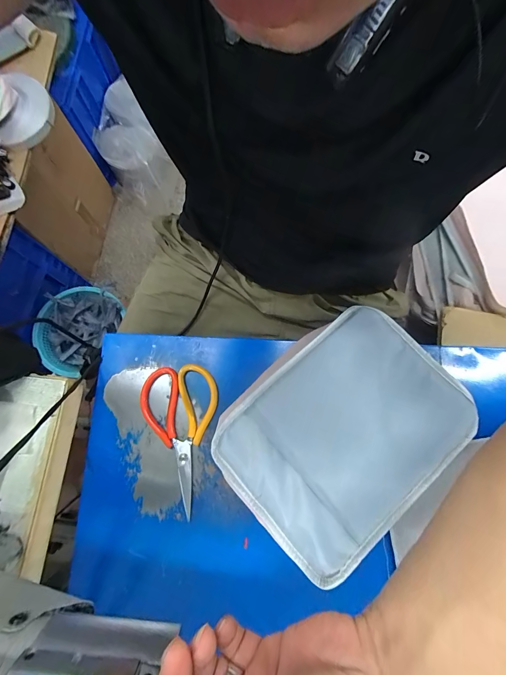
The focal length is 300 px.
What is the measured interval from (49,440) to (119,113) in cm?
121.3

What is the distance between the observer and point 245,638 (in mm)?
200

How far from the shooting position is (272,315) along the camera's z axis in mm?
509

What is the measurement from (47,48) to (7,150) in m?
0.284

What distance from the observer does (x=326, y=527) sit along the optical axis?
372mm

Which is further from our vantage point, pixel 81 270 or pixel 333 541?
pixel 81 270

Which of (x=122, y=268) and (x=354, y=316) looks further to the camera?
(x=122, y=268)

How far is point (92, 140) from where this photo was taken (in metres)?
1.075

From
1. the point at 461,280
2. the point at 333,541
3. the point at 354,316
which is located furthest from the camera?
the point at 461,280

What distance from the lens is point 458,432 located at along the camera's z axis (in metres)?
0.394

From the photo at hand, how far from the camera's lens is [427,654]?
145mm

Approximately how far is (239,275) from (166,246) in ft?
0.495

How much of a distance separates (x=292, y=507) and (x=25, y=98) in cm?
103.5

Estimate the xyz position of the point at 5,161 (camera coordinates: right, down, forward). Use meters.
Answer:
(-0.578, -0.412, 0.697)

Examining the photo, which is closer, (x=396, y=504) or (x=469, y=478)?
(x=469, y=478)

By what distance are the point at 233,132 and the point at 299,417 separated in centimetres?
33.2

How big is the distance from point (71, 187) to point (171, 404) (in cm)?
93.4

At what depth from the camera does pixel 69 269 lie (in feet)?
3.292

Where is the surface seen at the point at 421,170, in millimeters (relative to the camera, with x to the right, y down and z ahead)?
(121, -120, 215)

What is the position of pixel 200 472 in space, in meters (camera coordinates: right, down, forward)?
(-0.071, 0.183, 0.404)

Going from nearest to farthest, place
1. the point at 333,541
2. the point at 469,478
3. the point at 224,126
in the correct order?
the point at 469,478
the point at 224,126
the point at 333,541

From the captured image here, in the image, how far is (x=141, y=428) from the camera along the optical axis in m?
0.415

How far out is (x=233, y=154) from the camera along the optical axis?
27.5 centimetres
